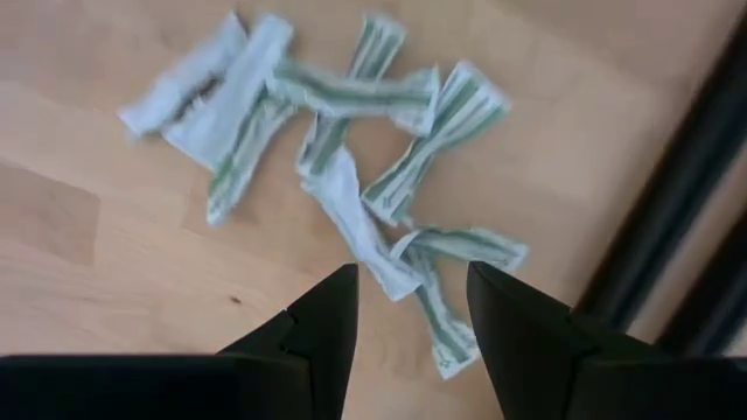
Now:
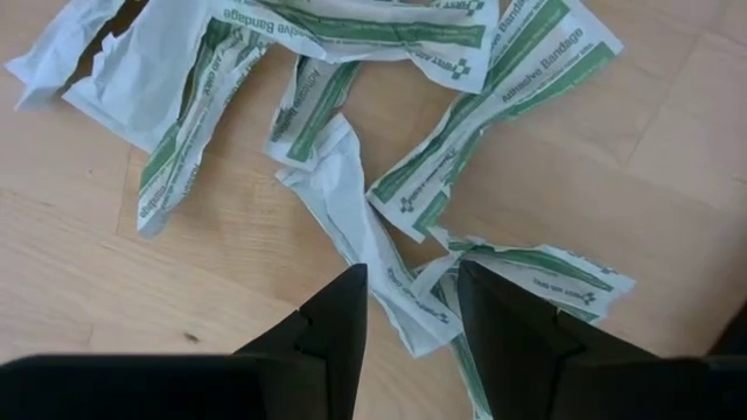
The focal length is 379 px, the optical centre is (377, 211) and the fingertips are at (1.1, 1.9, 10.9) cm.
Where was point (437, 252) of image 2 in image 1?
[405, 232]
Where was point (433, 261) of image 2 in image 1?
[402, 238]
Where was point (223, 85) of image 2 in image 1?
[266, 128]
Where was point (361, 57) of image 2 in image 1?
[355, 113]
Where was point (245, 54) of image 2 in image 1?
[282, 109]
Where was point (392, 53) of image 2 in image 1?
[376, 110]
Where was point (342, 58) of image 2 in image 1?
[343, 114]
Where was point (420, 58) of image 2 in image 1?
[393, 113]
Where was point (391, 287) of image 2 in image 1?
[377, 257]
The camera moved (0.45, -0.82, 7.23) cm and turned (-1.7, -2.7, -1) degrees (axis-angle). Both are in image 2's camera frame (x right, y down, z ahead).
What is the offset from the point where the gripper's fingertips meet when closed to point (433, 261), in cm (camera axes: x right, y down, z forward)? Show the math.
Same point in image 1: (402, 238)
Lens distortion: small
Corrected for the turn = (402, 238) rotated by (1.7, 2.7, 1) degrees = (420, 227)
Parallax in y = 227 - 261 = -34 px
Pixels from centre = 227 - 211 = 16 px
Depth = (focal length * move down - pixels from centre * move ahead) / parallax = (379 * (-0.82) - 16 * 7.23) / (-34) = (-310.78 - 115.68) / (-34) = -426.46 / (-34) = 12.5 cm
Right of the camera = (x - centre x) * depth / focal length = (433 - 377) * 12.5 / 379 = 1.8 cm
Down from the camera = (y - centre y) * depth / focal length = (261 - 211) * 12.5 / 379 = 1.6 cm
From the fingertips = (right, down, depth) - fingertips = (1.8, 1.6, 12.5) - (1.1, 1.9, 10.9) = (0.7, -0.3, 1.6) cm
Between the fingers? no
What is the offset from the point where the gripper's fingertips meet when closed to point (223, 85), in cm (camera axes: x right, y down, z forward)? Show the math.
Same point in image 1: (266, 128)
Lens distortion: small
Corrected for the turn = (266, 128) rotated by (1.7, 2.7, 1) degrees = (286, 115)
Parallax in x = 286 - 223 = 63 px
Pixels from centre = 286 - 377 = -91 px
Depth = (focal length * move right - pixels from centre * move ahead) / parallax = (379 * 0.45 - (-91) * 7.23) / 63 = (170.55 - (-657.93)) / 63 = 828.48 / 63 = 13.2 cm
Right of the camera = (x - centre x) * depth / focal length = (223 - 377) * 13.2 / 379 = -5.4 cm
Down from the camera = (y - centre y) * depth / focal length = (85 - 211) * 13.2 / 379 = -4.4 cm
From the fingertips = (right, down, depth) - fingertips = (-5.4, -4.4, 13.2) - (1.1, 1.9, 10.9) = (-6.5, -6.3, 2.3) cm
Between the fingers? no
